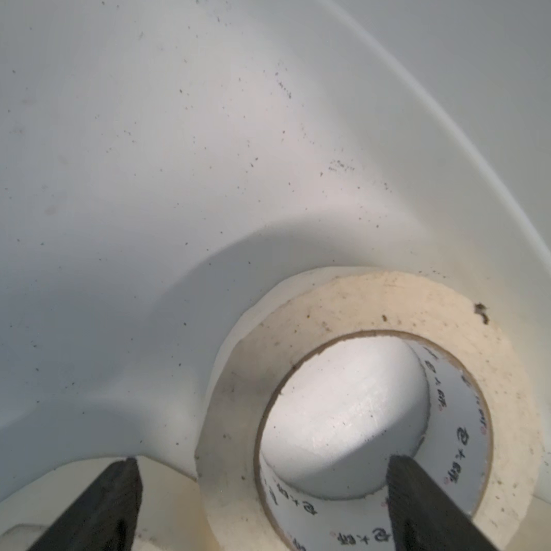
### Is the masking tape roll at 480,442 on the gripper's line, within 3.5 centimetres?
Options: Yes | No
No

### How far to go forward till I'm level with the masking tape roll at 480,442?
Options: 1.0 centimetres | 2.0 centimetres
2.0 centimetres

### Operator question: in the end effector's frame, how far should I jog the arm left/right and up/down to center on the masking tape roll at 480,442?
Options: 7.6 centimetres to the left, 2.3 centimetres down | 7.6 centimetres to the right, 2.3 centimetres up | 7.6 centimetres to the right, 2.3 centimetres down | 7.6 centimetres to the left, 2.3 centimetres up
7.6 centimetres to the right, 2.3 centimetres down

